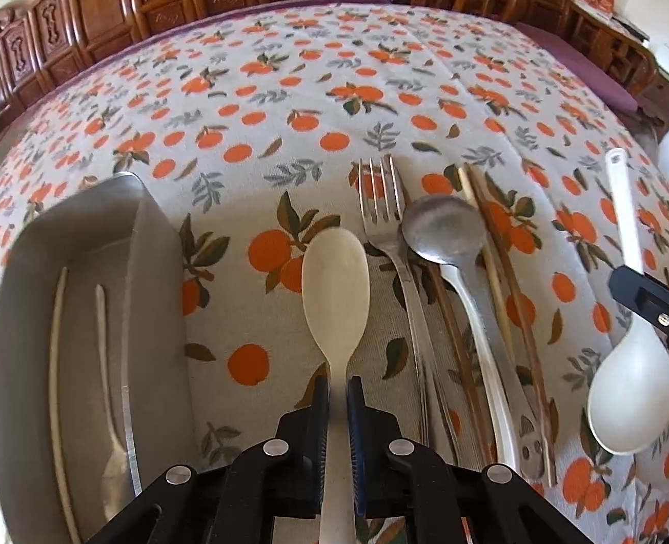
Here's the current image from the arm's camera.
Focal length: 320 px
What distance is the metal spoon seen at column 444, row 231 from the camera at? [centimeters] 15.7 centimeters.
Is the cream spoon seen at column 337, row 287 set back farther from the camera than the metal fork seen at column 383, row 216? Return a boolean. False
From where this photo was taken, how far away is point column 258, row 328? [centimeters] 15.2 centimeters.
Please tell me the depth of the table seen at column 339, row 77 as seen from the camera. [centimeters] 26.2 centimeters.
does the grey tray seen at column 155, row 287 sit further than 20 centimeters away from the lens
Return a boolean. False
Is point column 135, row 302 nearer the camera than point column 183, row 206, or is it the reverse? Point column 135, row 302.
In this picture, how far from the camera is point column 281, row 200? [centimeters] 18.9 centimeters.
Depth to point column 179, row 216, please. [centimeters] 18.7 centimeters.
